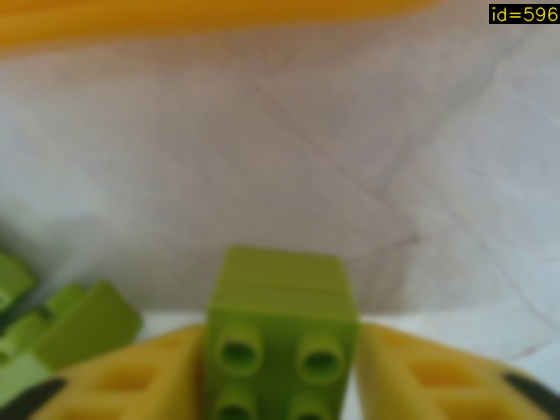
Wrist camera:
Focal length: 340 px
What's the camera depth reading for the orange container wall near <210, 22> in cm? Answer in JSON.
{"answer_cm": 7.9}
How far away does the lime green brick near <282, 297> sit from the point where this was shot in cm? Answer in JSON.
{"answer_cm": 7.3}
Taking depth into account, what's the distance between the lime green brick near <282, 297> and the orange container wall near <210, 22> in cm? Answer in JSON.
{"answer_cm": 6.4}
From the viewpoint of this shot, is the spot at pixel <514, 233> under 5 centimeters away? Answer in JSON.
{"answer": false}
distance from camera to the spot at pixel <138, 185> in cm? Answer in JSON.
{"answer_cm": 9.2}
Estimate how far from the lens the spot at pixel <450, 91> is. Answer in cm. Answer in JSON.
{"answer_cm": 8.2}
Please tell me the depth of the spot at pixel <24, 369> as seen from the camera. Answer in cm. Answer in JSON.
{"answer_cm": 7.4}
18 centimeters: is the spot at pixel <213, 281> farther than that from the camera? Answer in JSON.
{"answer": false}
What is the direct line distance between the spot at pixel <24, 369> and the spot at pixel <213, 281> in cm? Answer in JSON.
{"answer_cm": 4.7}
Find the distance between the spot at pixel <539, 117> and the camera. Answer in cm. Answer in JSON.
{"answer_cm": 8.4}
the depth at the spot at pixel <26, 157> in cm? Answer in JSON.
{"answer_cm": 9.1}
